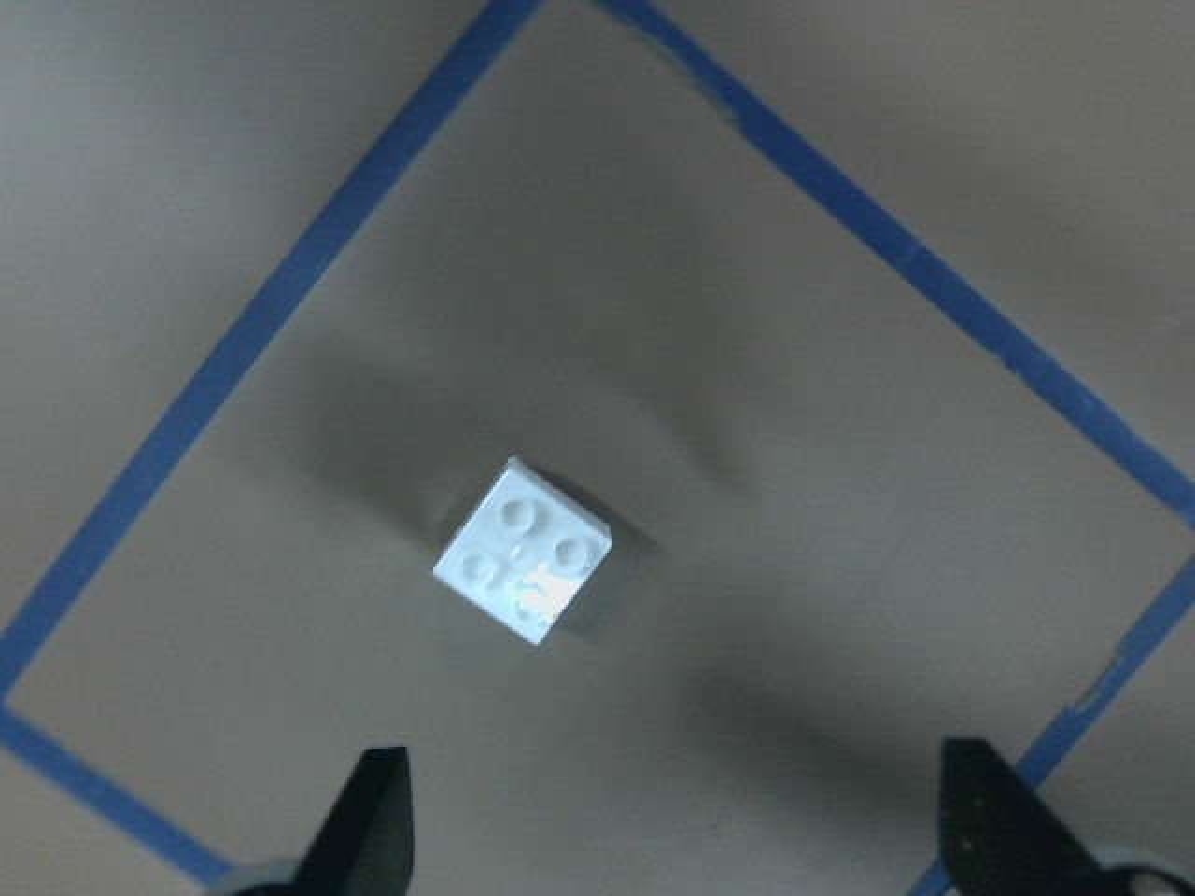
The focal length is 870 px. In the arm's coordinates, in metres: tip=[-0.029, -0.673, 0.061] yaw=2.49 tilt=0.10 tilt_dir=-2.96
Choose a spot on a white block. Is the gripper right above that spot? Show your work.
White block: at (525, 551)
Where the gripper would land: (637, 666)
Offset right in the picture ≈ -0.027 m
Offset up in the picture ≈ 0.032 m
Picture right, in the arm's axes = (cos(yaw), sin(yaw)) = (cos(2.49), sin(2.49)) = (-0.795, 0.606)
Picture up, in the arm's axes = (-sin(yaw), cos(yaw)) = (-0.606, -0.795)
Move = offset right × picture right + offset up × picture up = -0.027 × (-0.795, 0.606) + 0.032 × (-0.606, -0.795) = (0.002, -0.042) m
New position = tip + move = (-0.029, -0.673) + (0.002, -0.042) = (-0.027, -0.715) m
Length of the move = √(0.002² + (-0.042)²) = 0.042 m
Lined up (within 0.02 m)? 0.042 ≥ 0.02, so no
